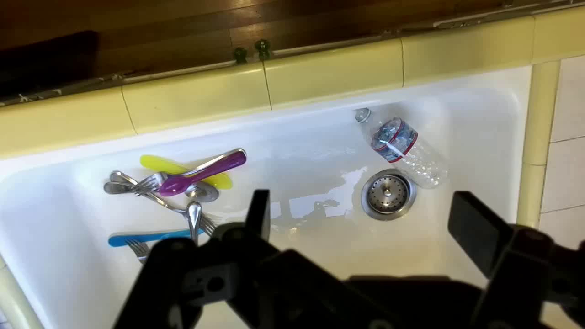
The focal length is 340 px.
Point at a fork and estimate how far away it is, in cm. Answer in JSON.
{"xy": [139, 247], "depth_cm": 62.7}
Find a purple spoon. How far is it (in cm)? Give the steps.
Pixel: (175, 185)
Opposite edges: (158, 191), (245, 155)
Size in the image = √((245 - 158)² + (191 - 155)²) = 94 px
Actual size ≈ 16.2 cm
Depth = focal length × actual size / size in the image = 340 × 16.2 / 94 = 58.6 cm
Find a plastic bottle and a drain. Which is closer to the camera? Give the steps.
Plastic bottle: at (393, 138), depth ≈ 56.9 cm
Drain: at (389, 192), depth ≈ 64.8 cm
Comparison: 56.9 < 64.8
Closer to the camera: plastic bottle
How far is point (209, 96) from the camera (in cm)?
37.0
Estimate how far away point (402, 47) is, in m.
0.380
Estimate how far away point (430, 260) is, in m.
0.722
